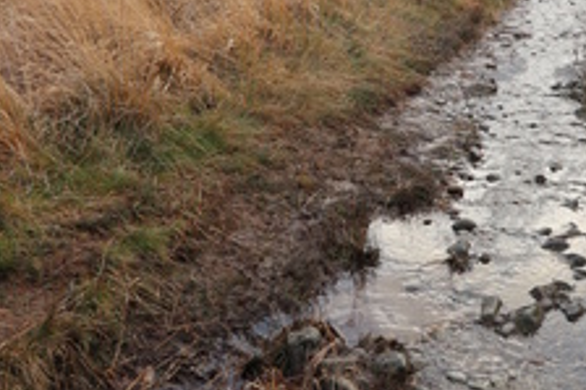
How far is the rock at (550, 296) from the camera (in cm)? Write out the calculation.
Opposite edges: (532, 300), (572, 287)
Actual span ≈ 22.4 cm
Span in the image = √((572 - 532)² + (300 - 287)²) = 42 px
Focal length ≈ 830 px
Distance from the camera = focal length × actual span / span in the image = 830 × 22.4 / 42 = 442.7 cm
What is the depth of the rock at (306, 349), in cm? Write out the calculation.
Opposite edges: (300, 326), (300, 373)
Actual span ≈ 20.9 cm
Span in the image = 373 - 326 = 47 px
Distance from the camera = focal length × actual span / span in the image = 830 × 20.9 / 47 = 369.1 cm
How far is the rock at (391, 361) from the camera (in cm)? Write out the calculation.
Opposite edges: (372, 364), (410, 364)
Actual span ≈ 17.0 cm
Span in the image = 410 - 372 = 38 px
Distance from the camera = focal length × actual span / span in the image = 830 × 17.0 / 38 = 371.3 cm
